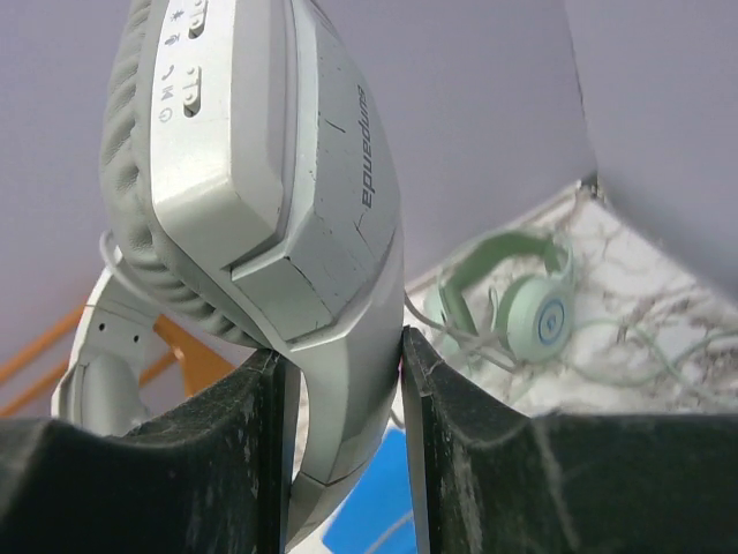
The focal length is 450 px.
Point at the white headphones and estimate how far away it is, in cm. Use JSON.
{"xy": [251, 191], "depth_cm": 8.5}
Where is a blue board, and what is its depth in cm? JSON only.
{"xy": [381, 499], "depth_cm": 54.1}
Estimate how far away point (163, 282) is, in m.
0.097
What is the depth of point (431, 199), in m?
0.657
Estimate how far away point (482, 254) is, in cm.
66.2
